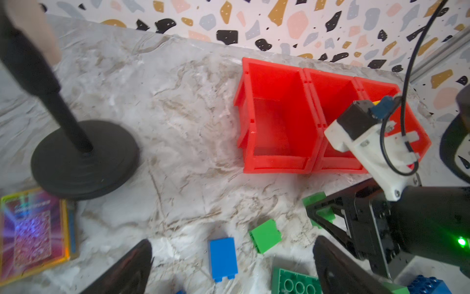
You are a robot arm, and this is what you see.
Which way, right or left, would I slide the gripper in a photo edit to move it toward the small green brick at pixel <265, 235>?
right

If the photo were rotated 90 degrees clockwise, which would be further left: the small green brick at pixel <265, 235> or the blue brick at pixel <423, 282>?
the blue brick

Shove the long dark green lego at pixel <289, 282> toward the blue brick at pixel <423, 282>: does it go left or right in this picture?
right

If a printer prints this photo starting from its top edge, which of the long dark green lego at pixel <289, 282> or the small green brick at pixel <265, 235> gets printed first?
the small green brick

